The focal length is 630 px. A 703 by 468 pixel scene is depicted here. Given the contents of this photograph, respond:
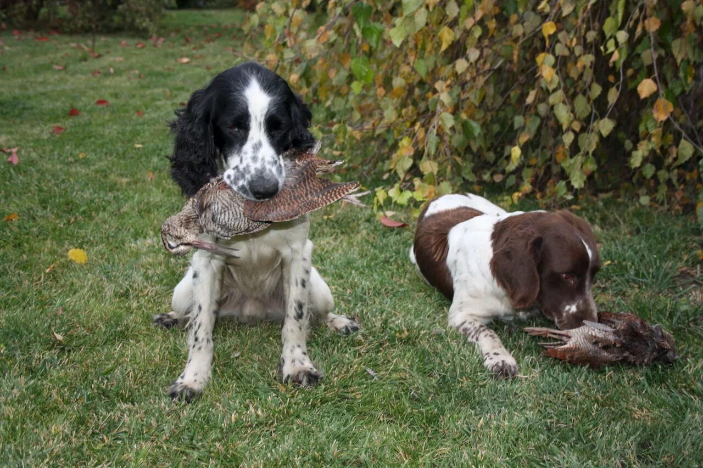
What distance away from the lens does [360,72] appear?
336cm

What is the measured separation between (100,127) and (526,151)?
15.0 ft

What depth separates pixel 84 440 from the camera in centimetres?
218

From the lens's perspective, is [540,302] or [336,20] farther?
[336,20]

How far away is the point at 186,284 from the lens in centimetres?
295

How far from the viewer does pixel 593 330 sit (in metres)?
2.74

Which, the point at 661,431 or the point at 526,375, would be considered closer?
the point at 661,431

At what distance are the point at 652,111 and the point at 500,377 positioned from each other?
7.23 ft

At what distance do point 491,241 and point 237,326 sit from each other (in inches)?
52.8

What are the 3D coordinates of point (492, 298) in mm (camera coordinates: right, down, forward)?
(705, 324, 3174)

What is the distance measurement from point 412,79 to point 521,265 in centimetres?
182

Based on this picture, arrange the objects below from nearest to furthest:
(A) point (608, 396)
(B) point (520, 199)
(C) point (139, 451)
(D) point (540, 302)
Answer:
1. (C) point (139, 451)
2. (A) point (608, 396)
3. (D) point (540, 302)
4. (B) point (520, 199)

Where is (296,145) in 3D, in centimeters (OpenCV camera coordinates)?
(-24, -39, 280)

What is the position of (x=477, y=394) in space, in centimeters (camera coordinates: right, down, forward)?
(51, 64, 254)

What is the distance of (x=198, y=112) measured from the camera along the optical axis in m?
2.68

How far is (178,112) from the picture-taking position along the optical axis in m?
3.00

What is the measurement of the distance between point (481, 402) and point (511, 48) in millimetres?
2559

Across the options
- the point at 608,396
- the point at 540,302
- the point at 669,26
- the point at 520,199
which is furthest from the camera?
the point at 520,199

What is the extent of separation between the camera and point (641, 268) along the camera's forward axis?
369cm

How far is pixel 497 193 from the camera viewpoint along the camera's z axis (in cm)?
529

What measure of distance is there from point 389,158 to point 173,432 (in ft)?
12.1

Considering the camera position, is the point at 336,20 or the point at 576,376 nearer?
the point at 576,376

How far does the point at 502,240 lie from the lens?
3074 millimetres
